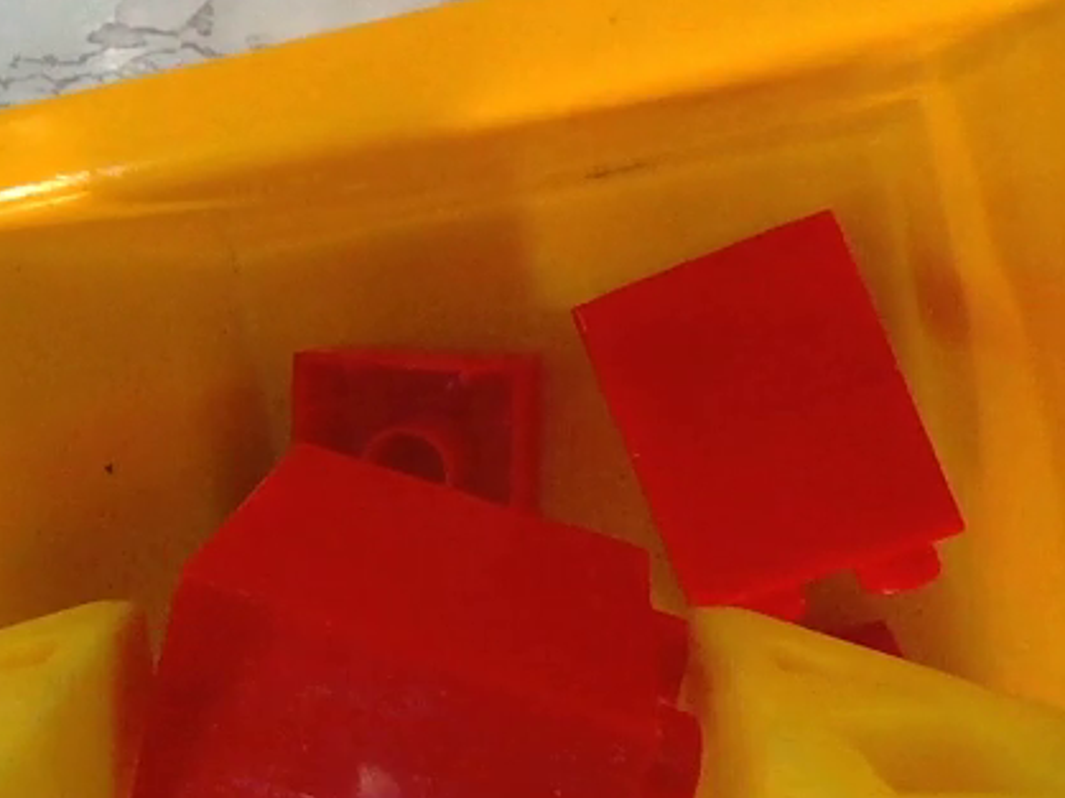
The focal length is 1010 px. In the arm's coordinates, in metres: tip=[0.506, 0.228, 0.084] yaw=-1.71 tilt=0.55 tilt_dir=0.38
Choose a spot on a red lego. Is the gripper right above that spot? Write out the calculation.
Red lego: pixel (408, 697)
Where the gripper would land: (413, 658)
Offset right in the picture ≈ 0.004 m
Offset up in the picture ≈ 0.002 m
Picture right, in the arm's axes = (cos(yaw), sin(yaw)) = (cos(-1.71), sin(-1.71)) = (-0.139, -0.990)
Picture up, in the arm's axes = (-sin(yaw), cos(yaw)) = (0.990, -0.139)
Move = offset right * picture right + offset up * picture up = 0.004 * (-0.139, -0.990) + 0.002 * (0.990, -0.139) = (0.001, -0.004) m
Target = tip + move = (0.506, 0.228) + (0.001, -0.004) = (0.507, 0.224) m
Length of the move = sqrt(0.001^2 + (-0.004)^2) = 0.004 m
Lined up (within 0.02 m)? 0.004 < 0.02, so yes
